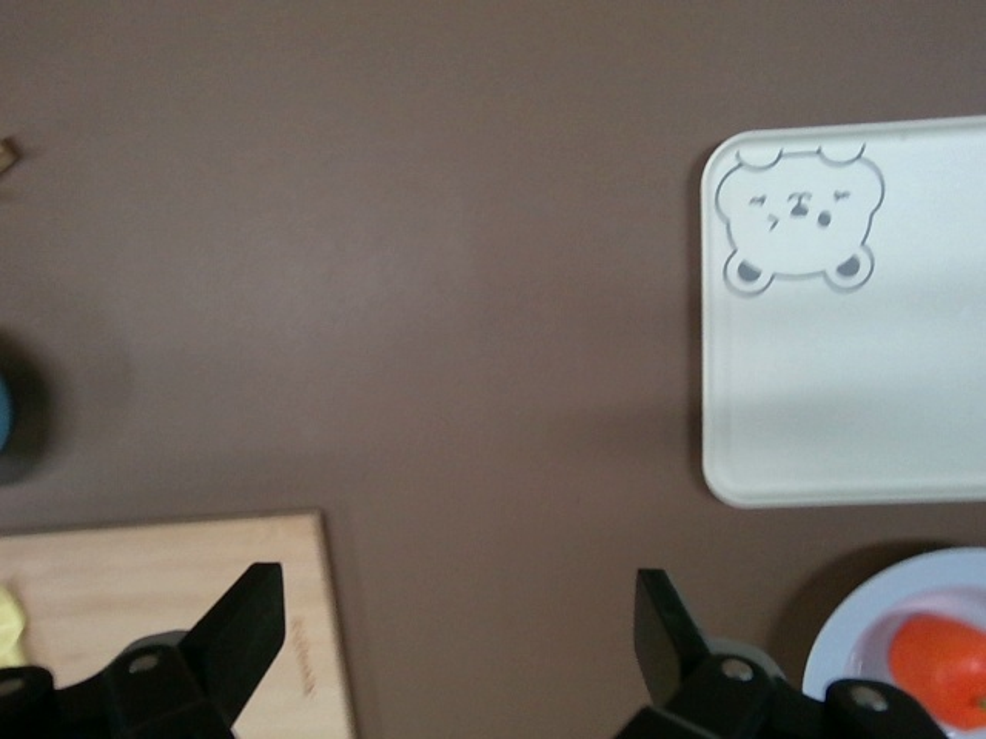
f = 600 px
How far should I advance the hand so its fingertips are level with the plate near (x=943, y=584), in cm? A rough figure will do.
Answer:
26
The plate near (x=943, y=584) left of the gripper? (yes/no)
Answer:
no
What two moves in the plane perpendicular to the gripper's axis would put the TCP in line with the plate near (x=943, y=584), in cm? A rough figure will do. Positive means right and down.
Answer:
33, 11
